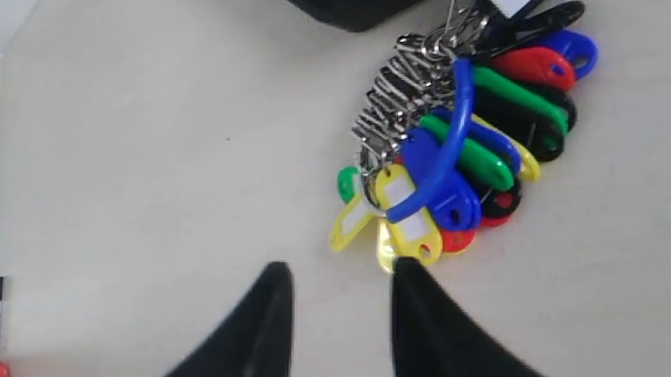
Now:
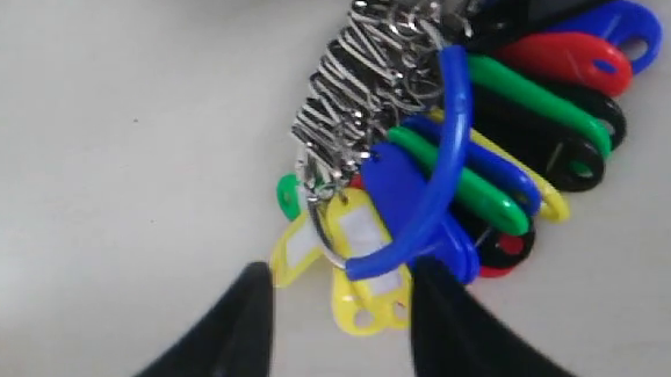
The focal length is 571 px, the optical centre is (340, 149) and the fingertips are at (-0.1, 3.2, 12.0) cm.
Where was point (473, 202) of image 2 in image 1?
[476, 165]
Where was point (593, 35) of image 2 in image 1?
[550, 49]
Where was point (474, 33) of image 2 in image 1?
[476, 52]
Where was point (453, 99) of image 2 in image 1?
[461, 91]
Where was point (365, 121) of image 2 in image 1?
[404, 118]
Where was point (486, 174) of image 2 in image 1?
[484, 143]
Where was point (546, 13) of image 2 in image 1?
[522, 39]
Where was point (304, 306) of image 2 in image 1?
[353, 272]
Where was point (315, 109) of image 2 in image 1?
[369, 115]
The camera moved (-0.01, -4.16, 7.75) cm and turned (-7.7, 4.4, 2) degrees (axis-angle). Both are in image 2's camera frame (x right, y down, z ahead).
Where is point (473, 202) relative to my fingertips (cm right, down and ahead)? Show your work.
Match in image 1: (476, 165)
Lens distortion: small
Corrected for the turn = (476, 165) rotated by (7.7, -4.4, -2) degrees = (430, 84)
Shift in y = 84 - 202 = -118 px
Pixels from centre = 84 - 149 = -65 px
Depth = (focal length · move down - pixels from centre · move ahead) / shift = (571 · (-4.16) - (-65) · 7.75) / (-118) = (-2375.36 - (-503.75)) / (-118) = -1871.61 / (-118) = 15.9 cm
Right of the camera = (x - centre x) · depth / focal length = (473 - 340) · 15.9 / 571 = 3.7 cm
Down from the camera = (y - centre y) · depth / focal length = (202 - 149) · 15.9 / 571 = 1.5 cm
From the fingertips = (right, down, depth) - fingertips = (3.7, 1.5, 15.9) - (-0.1, 3.2, 12.0) = (3.8, -1.7, 3.9) cm
Between the fingers? no
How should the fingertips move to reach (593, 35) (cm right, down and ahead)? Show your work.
Match in image 1: (550, 49)
Lens distortion: small
Corrected for the turn = (550, 49) rotated by (7.7, -4.4, -2) degrees = (503, -36)
Shift in x = 503 - 593 = -90 px
Pixels from centre = 503 - 340 = 163 px
Depth = (focal length · move right - pixels from centre · move ahead) / shift = (571 · (-0.01) - 163 · 7.75) / (-90) = (-5.71 - 1263.25) / (-90) = -1268.96 / (-90) = 14.1 cm
Right of the camera = (x - centre x) · depth / focal length = (593 - 340) · 14.1 / 571 = 6.2 cm
Down from the camera = (y - centre y) · depth / focal length = (35 - 149) · 14.1 / 571 = -2.8 cm
From the fingertips = (right, down, depth) - fingertips = (6.2, -2.8, 14.1) - (-0.1, 3.2, 12.0) = (6.3, -6.0, 2.1) cm
Between the fingers? no
